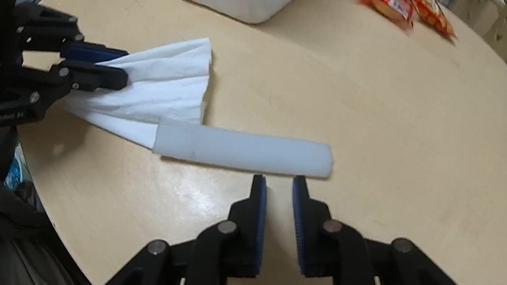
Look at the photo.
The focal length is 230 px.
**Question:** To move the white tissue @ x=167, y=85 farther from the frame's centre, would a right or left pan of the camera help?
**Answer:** right

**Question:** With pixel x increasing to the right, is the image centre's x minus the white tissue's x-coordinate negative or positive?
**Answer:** positive

